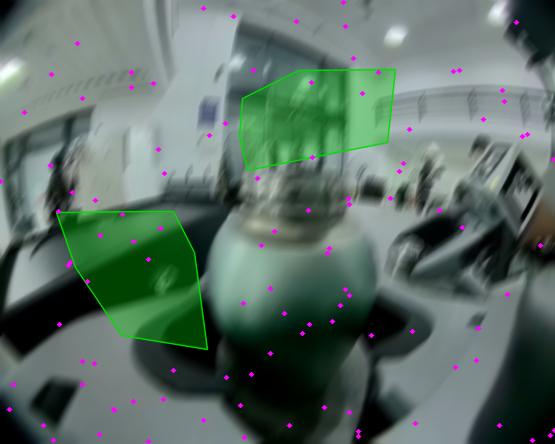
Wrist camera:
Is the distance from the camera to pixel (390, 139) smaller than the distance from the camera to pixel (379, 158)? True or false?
True.
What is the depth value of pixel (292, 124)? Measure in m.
3.18
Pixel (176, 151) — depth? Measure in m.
2.11
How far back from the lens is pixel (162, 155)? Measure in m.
2.03
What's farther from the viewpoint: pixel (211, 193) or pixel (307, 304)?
pixel (211, 193)
